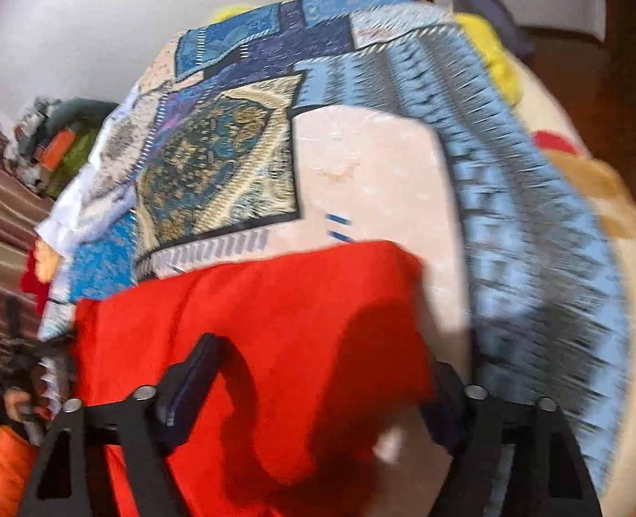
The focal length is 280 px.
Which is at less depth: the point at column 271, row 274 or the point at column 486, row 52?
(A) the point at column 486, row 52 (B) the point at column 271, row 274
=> B
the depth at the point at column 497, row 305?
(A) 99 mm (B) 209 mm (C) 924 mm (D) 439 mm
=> A
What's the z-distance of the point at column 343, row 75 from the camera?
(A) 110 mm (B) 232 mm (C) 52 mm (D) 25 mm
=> B
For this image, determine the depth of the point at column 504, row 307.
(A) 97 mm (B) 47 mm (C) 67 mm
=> A
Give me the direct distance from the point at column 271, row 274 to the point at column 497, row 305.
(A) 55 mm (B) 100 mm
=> B
